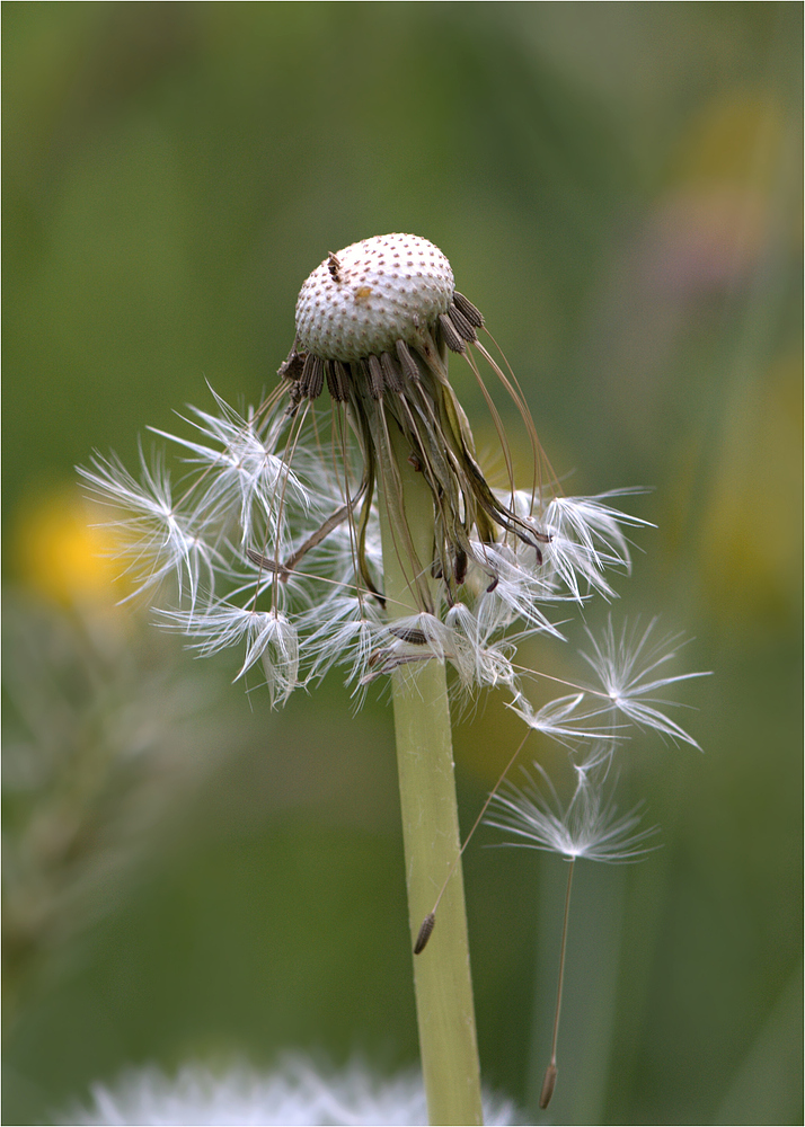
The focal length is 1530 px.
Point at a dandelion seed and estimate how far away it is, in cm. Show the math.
Position in the image: (567, 841)
Edges: (543, 1108), (577, 766)
Apparent span = √((577 − 543)² + (1108 − 766)²) = 344 px
Real span ≈ 2.2 cm
Distance = focal length × real span / apparent span = 1530 × 2.2 / 344 = 9.8 cm
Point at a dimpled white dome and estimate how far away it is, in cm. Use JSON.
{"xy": [373, 298], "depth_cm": 7.7}
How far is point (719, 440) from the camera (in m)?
0.14
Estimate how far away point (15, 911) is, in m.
0.12
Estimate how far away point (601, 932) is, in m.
0.13
